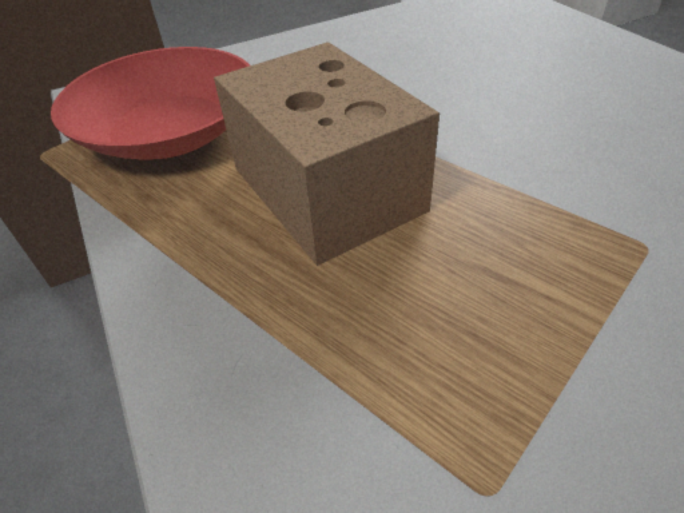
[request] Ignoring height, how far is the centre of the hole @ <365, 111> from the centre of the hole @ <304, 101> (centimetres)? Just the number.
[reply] 4
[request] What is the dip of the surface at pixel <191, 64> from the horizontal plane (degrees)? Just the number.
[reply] 51
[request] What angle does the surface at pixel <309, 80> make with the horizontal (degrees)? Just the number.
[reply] 0
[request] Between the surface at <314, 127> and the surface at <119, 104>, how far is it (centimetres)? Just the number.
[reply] 26
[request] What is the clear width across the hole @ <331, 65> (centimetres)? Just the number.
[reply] 2
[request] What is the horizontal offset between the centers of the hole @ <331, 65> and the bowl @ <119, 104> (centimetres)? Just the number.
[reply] 16
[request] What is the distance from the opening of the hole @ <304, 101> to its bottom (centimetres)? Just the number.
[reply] 1
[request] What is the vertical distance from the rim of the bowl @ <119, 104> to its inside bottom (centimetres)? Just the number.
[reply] 3
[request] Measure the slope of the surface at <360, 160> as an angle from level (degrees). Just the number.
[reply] 90
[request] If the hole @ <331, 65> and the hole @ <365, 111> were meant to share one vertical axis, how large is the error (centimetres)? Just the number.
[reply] 7
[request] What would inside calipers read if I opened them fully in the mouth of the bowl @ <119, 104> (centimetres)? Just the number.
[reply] 16
